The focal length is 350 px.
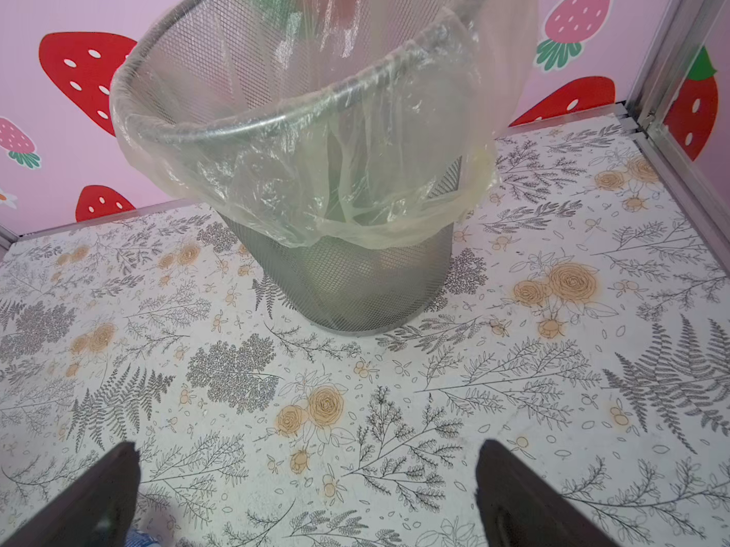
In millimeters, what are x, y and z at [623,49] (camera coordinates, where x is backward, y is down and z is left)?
(-489, -262, -316)

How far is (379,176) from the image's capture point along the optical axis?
0.190 meters

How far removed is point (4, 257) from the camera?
2.048ft

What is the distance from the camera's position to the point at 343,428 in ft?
1.168

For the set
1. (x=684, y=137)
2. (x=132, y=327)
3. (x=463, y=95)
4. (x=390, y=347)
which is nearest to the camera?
(x=463, y=95)

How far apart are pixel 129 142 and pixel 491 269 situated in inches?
14.62

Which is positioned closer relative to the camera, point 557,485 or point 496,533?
point 496,533

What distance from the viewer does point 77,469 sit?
37.3cm

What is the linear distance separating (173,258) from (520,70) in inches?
20.53

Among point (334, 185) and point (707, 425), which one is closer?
point (334, 185)

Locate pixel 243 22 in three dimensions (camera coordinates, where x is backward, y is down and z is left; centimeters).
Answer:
(-31.5, -22.6, 11.8)

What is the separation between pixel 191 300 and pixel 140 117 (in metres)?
0.342

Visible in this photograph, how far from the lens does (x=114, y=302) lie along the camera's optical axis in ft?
1.644

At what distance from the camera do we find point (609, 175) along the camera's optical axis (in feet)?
1.509

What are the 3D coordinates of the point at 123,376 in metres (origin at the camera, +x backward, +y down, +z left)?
(-0.429, 0.132, 0.330)

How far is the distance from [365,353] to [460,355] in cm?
9.7

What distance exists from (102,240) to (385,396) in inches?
23.21

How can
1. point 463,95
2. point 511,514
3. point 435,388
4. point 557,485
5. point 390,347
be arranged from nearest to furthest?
point 511,514, point 463,95, point 557,485, point 435,388, point 390,347

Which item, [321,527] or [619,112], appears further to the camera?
[619,112]

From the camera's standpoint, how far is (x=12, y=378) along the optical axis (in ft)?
1.504

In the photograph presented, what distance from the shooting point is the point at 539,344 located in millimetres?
371

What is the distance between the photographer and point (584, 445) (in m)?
0.323

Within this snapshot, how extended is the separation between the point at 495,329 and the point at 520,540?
31.1cm
